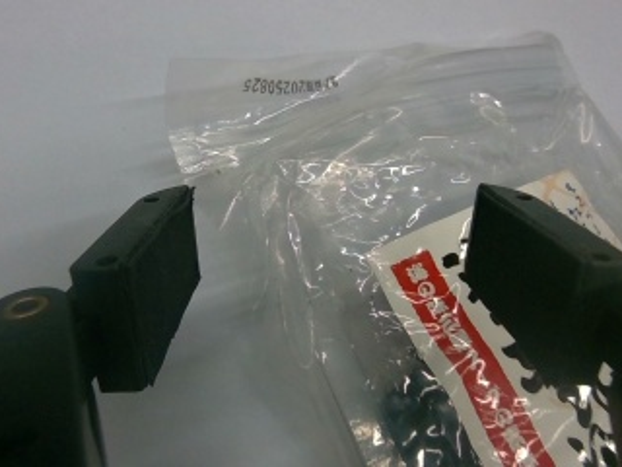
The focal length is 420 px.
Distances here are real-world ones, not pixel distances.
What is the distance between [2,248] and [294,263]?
0.083m

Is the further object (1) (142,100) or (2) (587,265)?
(1) (142,100)

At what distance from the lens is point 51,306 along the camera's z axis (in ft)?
0.228

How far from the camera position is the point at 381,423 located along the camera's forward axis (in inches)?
4.76

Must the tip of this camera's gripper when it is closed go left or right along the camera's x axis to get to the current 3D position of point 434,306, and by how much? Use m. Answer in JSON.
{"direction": "right", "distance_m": 0.032}

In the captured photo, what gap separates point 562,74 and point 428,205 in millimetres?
118

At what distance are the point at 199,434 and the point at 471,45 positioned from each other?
0.198 metres

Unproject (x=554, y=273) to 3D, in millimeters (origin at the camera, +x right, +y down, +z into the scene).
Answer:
(47, 8, 81)

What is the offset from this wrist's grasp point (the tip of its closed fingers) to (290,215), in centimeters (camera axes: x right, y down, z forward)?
(-1.1, -0.2, 3.5)

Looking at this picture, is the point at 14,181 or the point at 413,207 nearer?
the point at 14,181

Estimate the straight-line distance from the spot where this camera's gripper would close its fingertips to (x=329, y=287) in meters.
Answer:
0.037

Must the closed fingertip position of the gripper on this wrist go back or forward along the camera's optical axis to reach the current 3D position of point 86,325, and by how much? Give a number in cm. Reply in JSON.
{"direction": "back", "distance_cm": 3.5}

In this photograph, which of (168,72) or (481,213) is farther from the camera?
(168,72)

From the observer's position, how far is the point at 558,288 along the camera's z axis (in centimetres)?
8.0

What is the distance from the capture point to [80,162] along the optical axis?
0.426 feet

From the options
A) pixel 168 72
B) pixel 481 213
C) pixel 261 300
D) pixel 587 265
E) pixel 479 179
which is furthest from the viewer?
pixel 479 179

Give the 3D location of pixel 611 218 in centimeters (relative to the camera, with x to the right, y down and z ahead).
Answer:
(13.1, -0.6, 18.3)

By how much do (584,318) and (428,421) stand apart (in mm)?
54

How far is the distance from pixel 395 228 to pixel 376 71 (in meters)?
0.071

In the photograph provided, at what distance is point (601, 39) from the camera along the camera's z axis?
0.757ft

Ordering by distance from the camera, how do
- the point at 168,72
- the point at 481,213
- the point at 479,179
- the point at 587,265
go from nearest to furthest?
the point at 587,265, the point at 481,213, the point at 168,72, the point at 479,179

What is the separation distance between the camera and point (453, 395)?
11.3 cm

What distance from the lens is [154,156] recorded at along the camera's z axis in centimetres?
13.7

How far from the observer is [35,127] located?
0.130 metres

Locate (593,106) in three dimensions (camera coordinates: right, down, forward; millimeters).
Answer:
(139, -63, 207)

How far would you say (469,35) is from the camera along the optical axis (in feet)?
0.663
